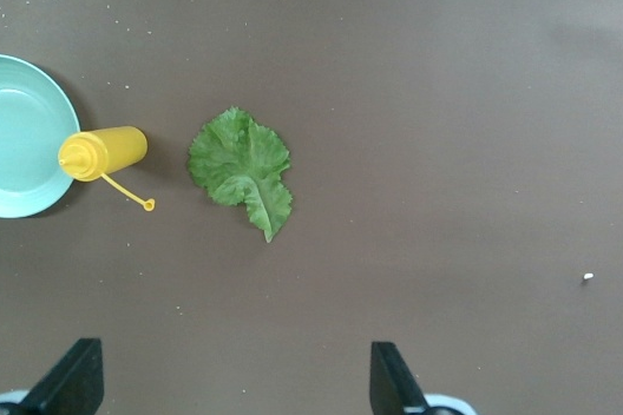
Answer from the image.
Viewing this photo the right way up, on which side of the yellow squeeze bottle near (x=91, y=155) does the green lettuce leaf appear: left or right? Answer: right
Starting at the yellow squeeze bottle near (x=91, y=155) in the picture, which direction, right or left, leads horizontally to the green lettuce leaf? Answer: right
